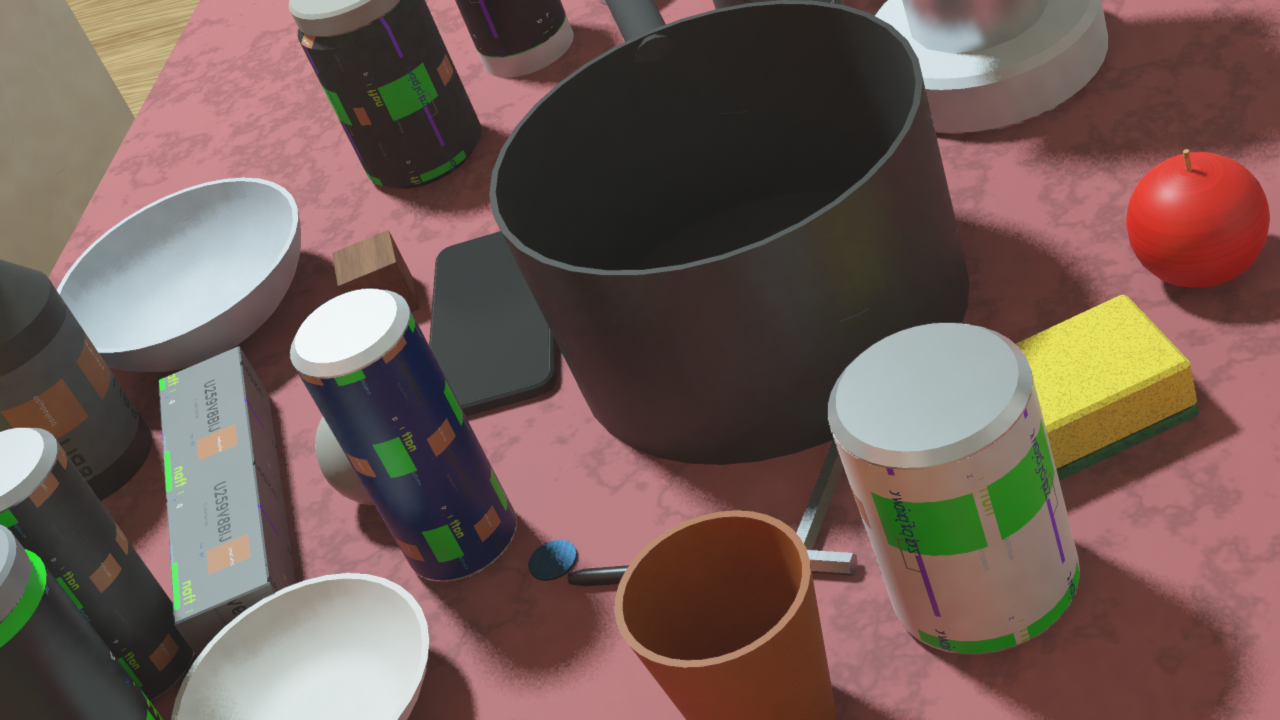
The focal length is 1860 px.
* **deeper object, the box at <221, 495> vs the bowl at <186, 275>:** The bowl
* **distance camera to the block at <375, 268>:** 97.9 cm
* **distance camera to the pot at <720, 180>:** 95.7 cm
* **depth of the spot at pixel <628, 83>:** 91.3 cm
